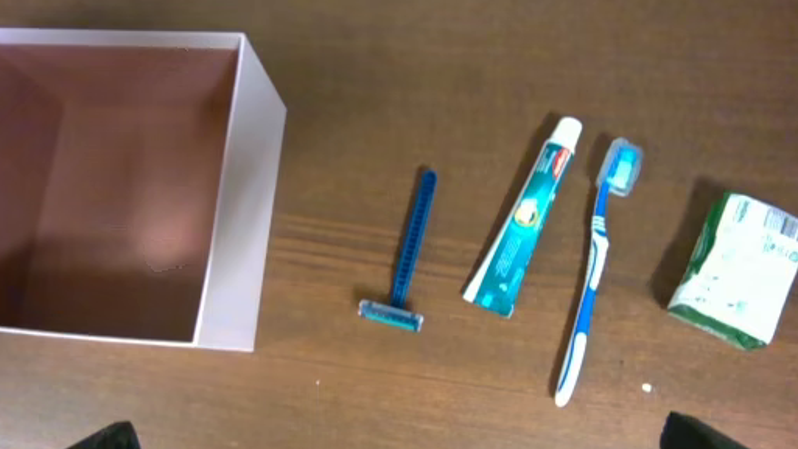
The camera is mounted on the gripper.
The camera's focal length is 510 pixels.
Suppose the green packet at (x=731, y=295) gets flicked horizontally so it leaves the picture as soon as possible. Does it go left or right? Right
Would tapping the green packet at (x=731, y=295) from the left move it closer to the middle of the image? No
